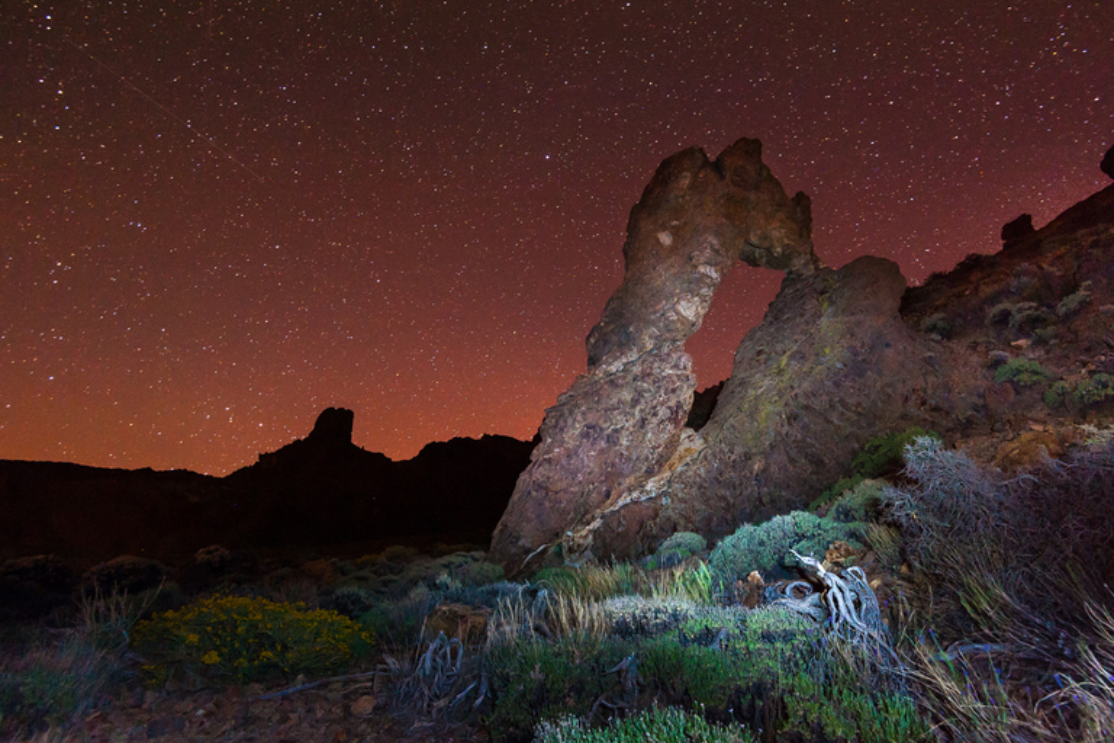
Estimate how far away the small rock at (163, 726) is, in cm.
340.8
